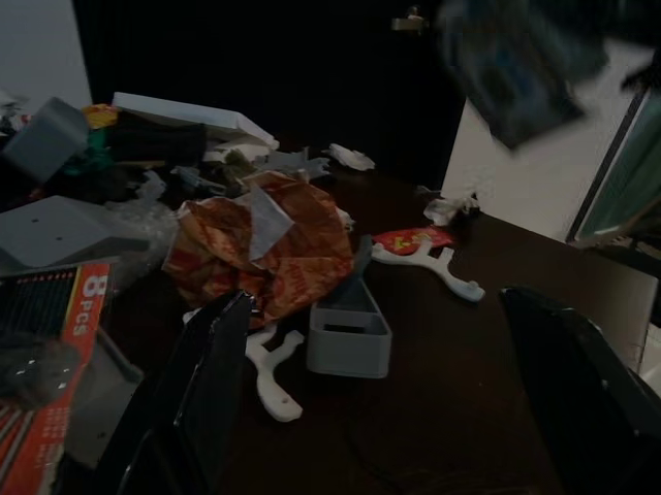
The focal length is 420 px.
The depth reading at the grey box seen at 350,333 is 24.9 cm.
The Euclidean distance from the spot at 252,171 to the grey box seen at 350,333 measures 27.9 cm.
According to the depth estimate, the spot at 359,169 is 58.2 cm from the camera.
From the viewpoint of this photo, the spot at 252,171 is 47.1 cm away.
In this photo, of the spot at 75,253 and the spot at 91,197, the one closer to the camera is the spot at 75,253.
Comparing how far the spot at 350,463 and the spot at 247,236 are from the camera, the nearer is the spot at 350,463.
